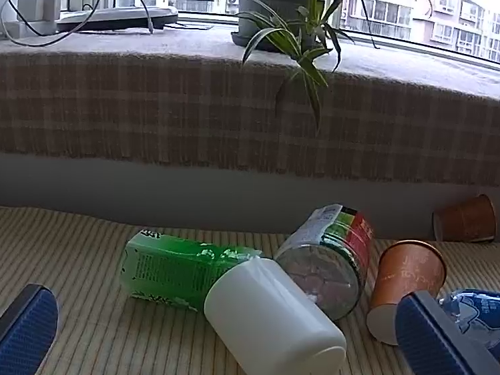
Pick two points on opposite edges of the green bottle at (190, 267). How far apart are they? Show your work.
Physical size ~ 5.8 cm
Opposite edges: (184, 307), (195, 240)
Size in the image = sqrt((195 - 184)**2 + (307 - 240)**2) = 68 px
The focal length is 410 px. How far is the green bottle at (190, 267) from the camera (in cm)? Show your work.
Distance from the camera = focal length * physical size / size in the image = 410 * 5.8 / 68 = 35.0 cm
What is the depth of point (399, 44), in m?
1.183
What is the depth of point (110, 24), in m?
0.663
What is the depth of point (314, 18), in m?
0.431
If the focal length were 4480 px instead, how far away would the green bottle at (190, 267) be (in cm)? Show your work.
Distance from the camera = focal length * physical size / size in the image = 4480 * 5.8 / 68 = 382.1 cm
